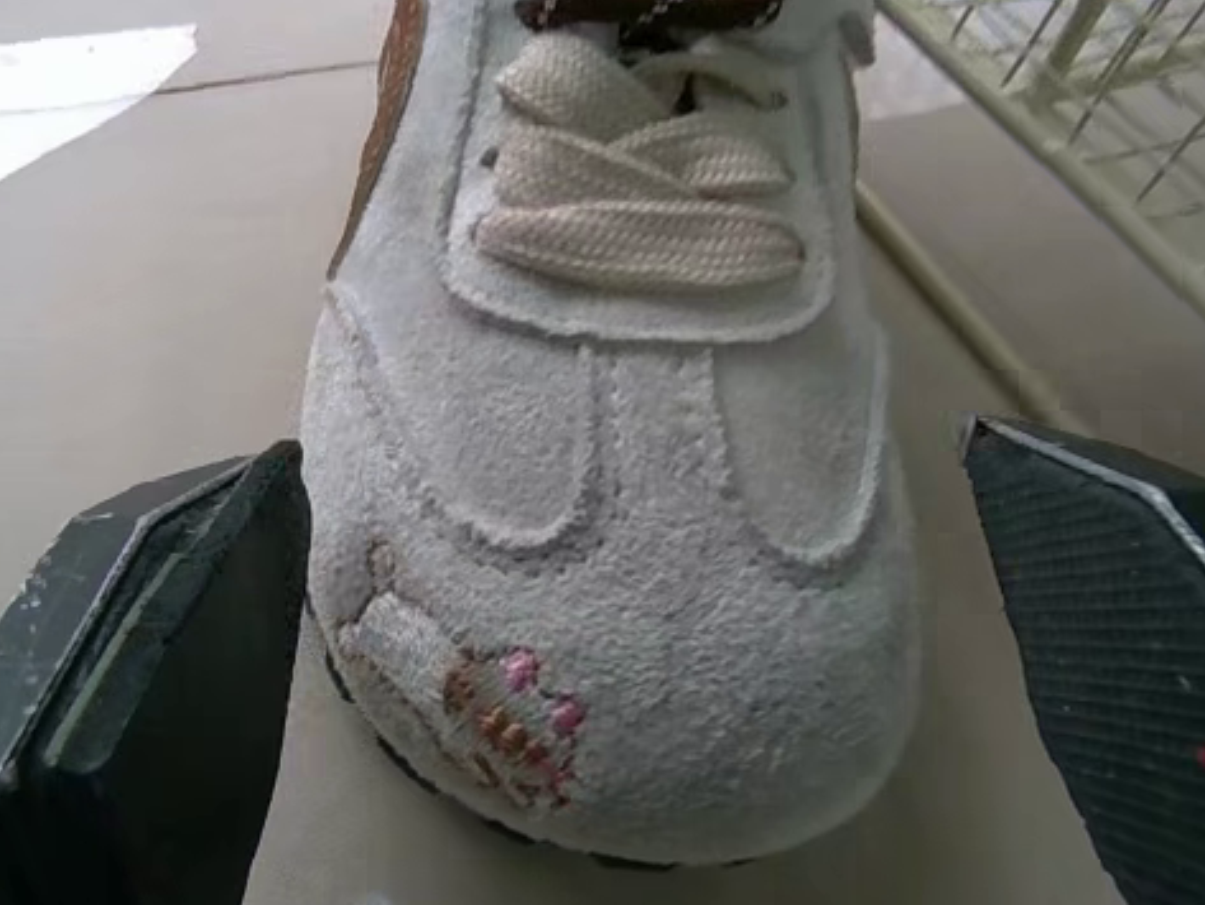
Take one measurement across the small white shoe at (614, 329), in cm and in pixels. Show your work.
True span: about 7.2 cm
Edge pixels: (315, 344), (869, 318)
Span in the image = sqrt((869 - 315)^2 + (344 - 318)^2) = 555 px
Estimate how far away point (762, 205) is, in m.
0.120
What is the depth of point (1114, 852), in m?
0.073
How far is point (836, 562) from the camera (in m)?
0.105
